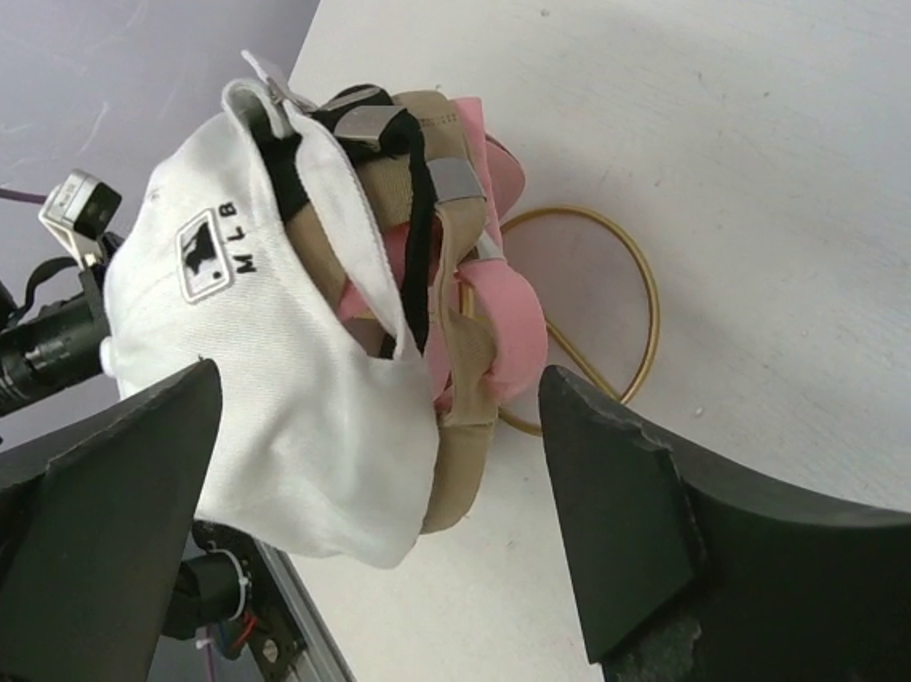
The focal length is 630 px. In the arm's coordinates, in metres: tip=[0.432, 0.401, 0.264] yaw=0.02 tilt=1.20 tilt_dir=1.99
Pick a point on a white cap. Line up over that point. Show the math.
White cap: pixel (295, 348)
Where the gripper would land: (511, 382)
Offset right in the image ≈ -0.046 m
Offset up in the image ≈ 0.009 m
Image right, in the arm's axes = (cos(yaw), sin(yaw)) = (cos(0.02), sin(0.02)) = (1.000, 0.020)
Image up, in the arm's axes = (-sin(yaw), cos(yaw)) = (-0.020, 1.000)
Move = offset right × image right + offset up × image up = -0.046 × (1.000, 0.020) + 0.009 × (-0.020, 1.000) = (-0.046, 0.008) m
Target = tip + move = (0.432, 0.401) + (-0.046, 0.008) = (0.386, 0.409) m
Distance to move = √((-0.046)² + 0.008²) = 0.047 m
Lined up before moving (within 0.02 m)? 0.047 ≥ 0.02, so no
